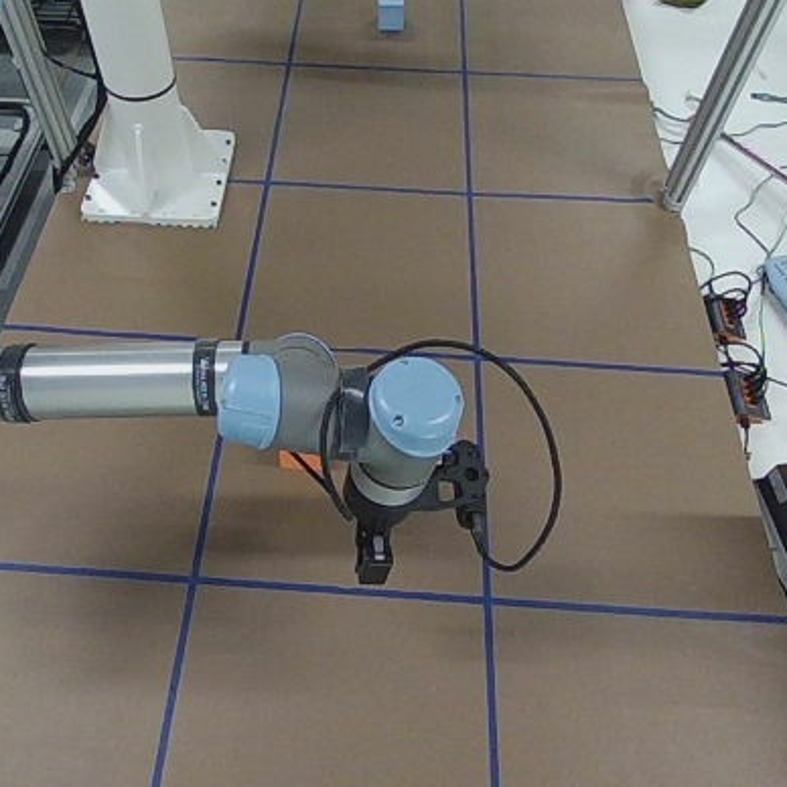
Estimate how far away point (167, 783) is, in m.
0.881
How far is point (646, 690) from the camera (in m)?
0.938
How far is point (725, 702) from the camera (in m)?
0.932
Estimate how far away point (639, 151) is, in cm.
154.5
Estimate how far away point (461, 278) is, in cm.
133.8
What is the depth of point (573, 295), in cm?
131.5
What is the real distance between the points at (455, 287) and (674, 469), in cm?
46.5
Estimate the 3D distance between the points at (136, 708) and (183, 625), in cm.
11.1
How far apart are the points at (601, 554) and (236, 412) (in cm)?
68.0
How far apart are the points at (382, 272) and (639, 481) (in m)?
0.553
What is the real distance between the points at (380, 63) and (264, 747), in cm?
142.3
